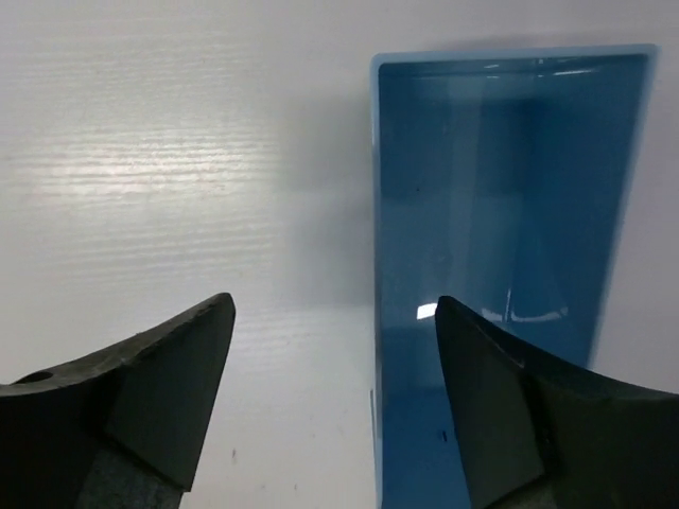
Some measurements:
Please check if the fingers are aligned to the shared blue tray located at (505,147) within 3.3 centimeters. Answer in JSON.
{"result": false}
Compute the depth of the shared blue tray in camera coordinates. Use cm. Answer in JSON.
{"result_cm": 18.4}
